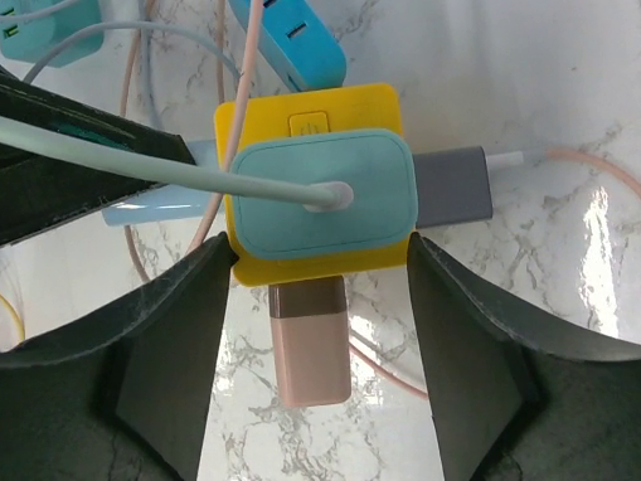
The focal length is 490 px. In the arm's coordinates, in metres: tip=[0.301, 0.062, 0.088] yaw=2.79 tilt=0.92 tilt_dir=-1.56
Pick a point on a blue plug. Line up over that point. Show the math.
Blue plug: pixel (296, 43)
Going straight down, the gripper lands at: (317, 248)
Error right in the image ~ -0.015 m
Error up in the image ~ 0.067 m
Image right, in the arm's axes = (cos(yaw), sin(yaw)) = (cos(2.79), sin(2.79)) = (-0.939, 0.344)
Image up, in the arm's axes = (-sin(yaw), cos(yaw)) = (-0.344, -0.939)
Move = error right * image right + error up * image up = -0.015 * (-0.939, 0.344) + 0.067 * (-0.344, -0.939) = (-0.009, -0.068) m
New position = tip + move = (0.301, 0.062) + (-0.009, -0.068) = (0.292, -0.006) m
Length of the move = sqrt((-0.009)**2 + (-0.068)**2) = 0.069 m
Lined up to begin with (within 0.02 m)? 0.069 >= 0.02, so no
